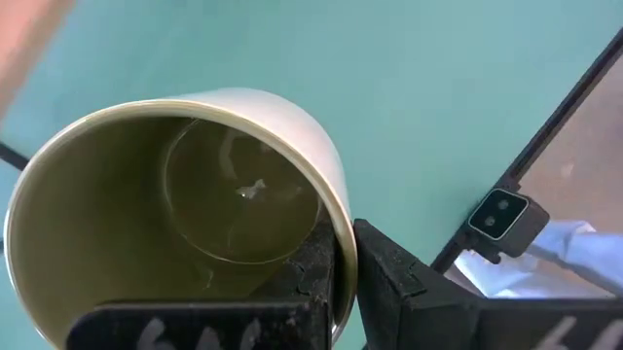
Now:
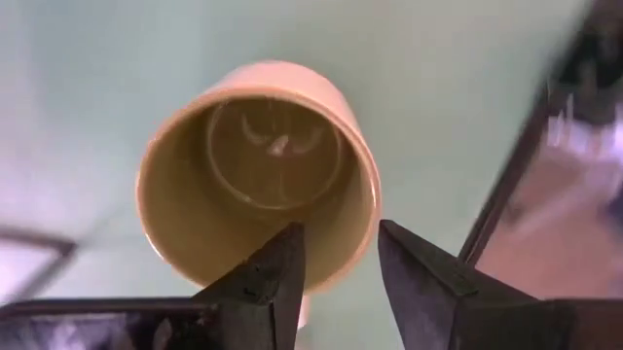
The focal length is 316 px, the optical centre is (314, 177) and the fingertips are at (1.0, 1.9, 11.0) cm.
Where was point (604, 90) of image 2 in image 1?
[495, 240]
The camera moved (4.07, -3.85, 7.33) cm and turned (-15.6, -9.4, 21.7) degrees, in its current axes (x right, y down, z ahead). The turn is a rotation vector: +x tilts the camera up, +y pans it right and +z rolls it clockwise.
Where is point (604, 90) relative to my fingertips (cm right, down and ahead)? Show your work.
Match in image 1: (495, 240)
Lens distortion: small
Corrected for the turn = (495, 240) rotated by (15.6, 9.4, -21.7) degrees = (569, 66)
Parallax in x = 569 - 604 = -35 px
Pixels from centre = 569 - 314 = 255 px
Depth = (focal length * move right - pixels from centre * move ahead) / parallax = (316 * 4.07 - 255 * 7.33) / (-35) = (1286.12 - 1869.15) / (-35) = -583.03 / (-35) = 16.7 cm
Right of the camera ≈ 15.6 cm
Down from the camera ≈ -4.6 cm
Offset = (right, down, depth) - fingertips = (15.6, -4.6, 16.7) - (1.0, 1.9, 11.0) = (14.6, -6.5, 5.7) cm
If I closed now, would that point be between the fingertips? no
